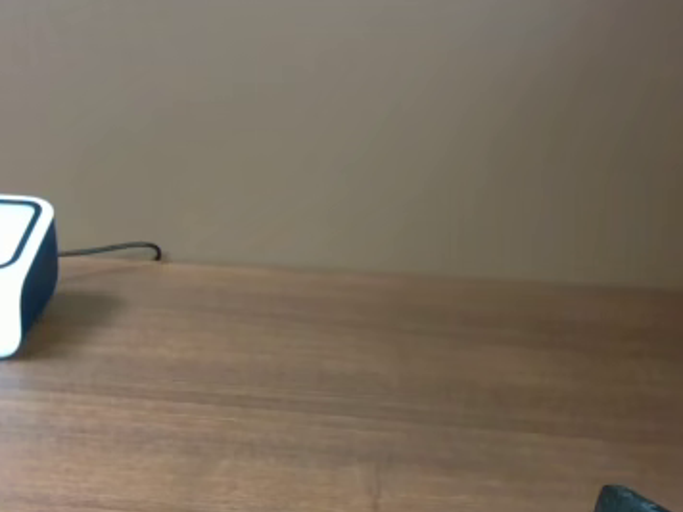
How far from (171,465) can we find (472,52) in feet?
1.401

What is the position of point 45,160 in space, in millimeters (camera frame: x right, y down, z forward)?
(-284, -92, 577)

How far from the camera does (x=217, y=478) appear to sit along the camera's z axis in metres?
0.351

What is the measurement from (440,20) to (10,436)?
0.467 meters

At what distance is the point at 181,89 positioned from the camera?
561 mm

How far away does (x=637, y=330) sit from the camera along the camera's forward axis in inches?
22.85

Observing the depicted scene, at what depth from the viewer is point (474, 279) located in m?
0.653

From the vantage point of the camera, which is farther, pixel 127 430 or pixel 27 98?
pixel 27 98

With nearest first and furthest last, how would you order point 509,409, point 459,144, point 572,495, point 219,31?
point 572,495, point 509,409, point 219,31, point 459,144

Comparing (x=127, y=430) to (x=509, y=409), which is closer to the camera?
(x=127, y=430)

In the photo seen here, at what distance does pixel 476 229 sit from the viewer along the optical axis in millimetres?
635

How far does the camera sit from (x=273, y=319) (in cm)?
53.4

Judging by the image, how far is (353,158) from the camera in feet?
1.964

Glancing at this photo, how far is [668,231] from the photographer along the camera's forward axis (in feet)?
2.130

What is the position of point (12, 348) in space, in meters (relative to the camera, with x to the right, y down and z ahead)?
(-0.241, 0.067, 0.434)

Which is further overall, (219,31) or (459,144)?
(459,144)

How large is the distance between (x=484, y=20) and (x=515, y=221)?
19.3 centimetres

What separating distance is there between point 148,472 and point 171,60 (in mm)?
364

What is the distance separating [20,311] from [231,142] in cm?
24.8

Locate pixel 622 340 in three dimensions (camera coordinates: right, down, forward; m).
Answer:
(0.245, 0.075, 0.562)

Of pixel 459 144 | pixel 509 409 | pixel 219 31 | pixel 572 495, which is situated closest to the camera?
pixel 572 495

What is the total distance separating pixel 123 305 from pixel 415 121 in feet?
1.025

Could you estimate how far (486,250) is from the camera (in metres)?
0.645
